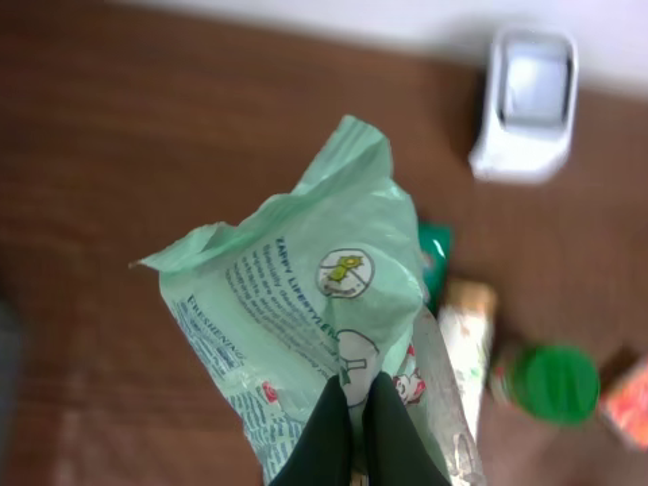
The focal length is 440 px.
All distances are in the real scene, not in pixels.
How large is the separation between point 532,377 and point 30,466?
0.433 metres

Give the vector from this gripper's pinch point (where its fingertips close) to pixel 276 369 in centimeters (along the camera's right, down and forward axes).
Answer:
(-1.9, -0.4, 1.2)

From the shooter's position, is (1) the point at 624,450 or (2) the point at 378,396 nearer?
(2) the point at 378,396

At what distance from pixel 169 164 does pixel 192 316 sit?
0.378 metres

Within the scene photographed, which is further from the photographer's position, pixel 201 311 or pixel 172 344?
pixel 172 344

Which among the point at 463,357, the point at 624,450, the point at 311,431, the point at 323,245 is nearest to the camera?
the point at 311,431

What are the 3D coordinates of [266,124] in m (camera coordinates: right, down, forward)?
(-0.060, -0.125, 0.473)

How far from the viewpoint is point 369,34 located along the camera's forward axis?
0.495 meters

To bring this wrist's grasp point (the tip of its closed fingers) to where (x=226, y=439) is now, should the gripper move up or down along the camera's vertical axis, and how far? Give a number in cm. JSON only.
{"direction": "down", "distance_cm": 14.5}

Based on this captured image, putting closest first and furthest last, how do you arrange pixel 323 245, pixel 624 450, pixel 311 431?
pixel 311 431, pixel 323 245, pixel 624 450

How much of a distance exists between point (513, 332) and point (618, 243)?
16.4 cm

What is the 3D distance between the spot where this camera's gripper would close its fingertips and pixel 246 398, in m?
0.035

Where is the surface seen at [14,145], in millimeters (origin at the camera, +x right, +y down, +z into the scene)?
(-304, -96, 458)

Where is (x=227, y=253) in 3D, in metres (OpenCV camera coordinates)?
(-0.025, 0.003, 0.116)

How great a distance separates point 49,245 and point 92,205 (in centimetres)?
5.2

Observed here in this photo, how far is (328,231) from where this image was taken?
102 mm

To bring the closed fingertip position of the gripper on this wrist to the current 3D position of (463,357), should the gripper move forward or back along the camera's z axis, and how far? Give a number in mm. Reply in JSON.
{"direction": "forward", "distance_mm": 291}

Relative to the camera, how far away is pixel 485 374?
38.9cm

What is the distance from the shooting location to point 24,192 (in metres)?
0.448

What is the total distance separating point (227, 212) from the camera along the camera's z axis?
451mm

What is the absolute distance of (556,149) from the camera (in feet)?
1.362

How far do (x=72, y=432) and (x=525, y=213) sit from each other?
488mm

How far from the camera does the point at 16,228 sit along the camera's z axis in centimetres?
44.1

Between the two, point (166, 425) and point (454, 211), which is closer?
point (166, 425)

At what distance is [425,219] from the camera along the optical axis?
45.7 centimetres

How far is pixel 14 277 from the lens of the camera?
43.0cm

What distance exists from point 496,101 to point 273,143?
0.751 feet
